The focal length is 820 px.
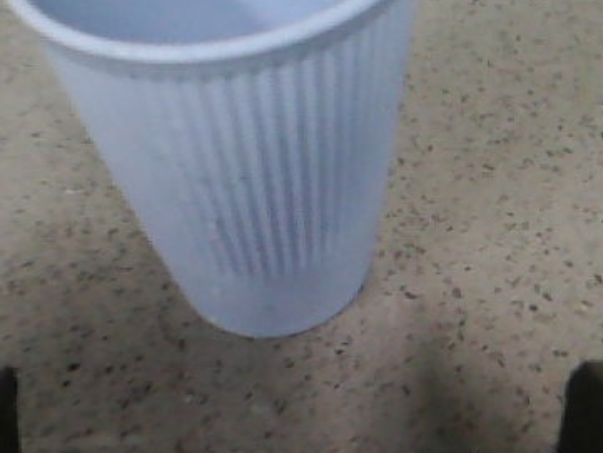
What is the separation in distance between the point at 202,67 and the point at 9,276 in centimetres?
13.8

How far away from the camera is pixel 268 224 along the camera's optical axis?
0.17 m

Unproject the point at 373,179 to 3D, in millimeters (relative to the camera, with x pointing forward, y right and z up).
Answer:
(185, 16, 11)

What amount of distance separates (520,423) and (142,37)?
13.0 cm

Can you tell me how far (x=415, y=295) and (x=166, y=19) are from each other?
0.322 feet

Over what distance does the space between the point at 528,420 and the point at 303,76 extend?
0.355ft

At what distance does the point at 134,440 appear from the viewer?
8.05 inches

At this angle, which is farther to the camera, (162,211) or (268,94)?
(162,211)

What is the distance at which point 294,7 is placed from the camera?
0.20 metres

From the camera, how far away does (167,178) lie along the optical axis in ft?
0.53

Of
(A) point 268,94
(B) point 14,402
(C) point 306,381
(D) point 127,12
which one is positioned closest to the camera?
(B) point 14,402

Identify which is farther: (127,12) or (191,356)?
(191,356)

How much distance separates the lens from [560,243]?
0.761ft

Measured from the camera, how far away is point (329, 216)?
179mm

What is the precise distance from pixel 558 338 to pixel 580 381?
0.11 m

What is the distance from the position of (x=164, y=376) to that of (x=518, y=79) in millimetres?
155

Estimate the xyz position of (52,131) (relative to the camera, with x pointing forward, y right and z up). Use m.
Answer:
(0.283, -0.086, 0.033)

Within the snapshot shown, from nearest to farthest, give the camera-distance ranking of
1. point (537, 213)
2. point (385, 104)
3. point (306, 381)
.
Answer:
point (385, 104) < point (306, 381) < point (537, 213)

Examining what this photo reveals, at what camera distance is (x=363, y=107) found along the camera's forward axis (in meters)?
0.16

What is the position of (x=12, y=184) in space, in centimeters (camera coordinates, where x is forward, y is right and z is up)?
(26.8, -9.4, 1.4)

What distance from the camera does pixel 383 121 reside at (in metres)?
0.17

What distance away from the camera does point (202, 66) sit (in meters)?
0.13

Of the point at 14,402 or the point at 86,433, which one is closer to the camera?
the point at 14,402
